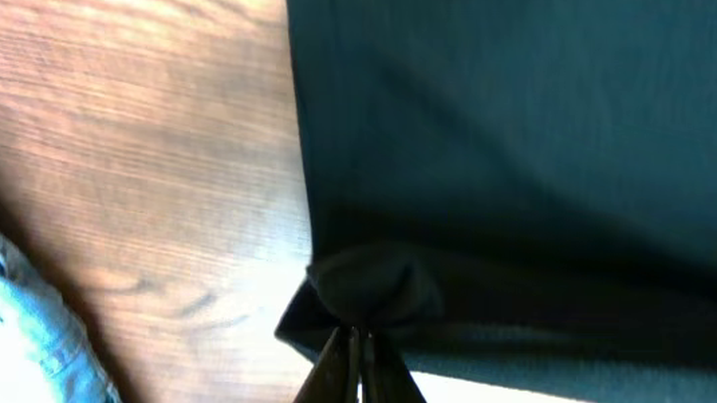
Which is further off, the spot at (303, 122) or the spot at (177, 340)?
The spot at (177, 340).

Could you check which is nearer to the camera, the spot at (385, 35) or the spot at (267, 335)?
The spot at (385, 35).

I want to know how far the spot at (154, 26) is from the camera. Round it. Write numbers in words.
Nineteen centimetres.

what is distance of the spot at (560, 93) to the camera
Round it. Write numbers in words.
Nineteen centimetres.

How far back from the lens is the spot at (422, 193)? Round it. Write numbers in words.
Twenty-one centimetres.

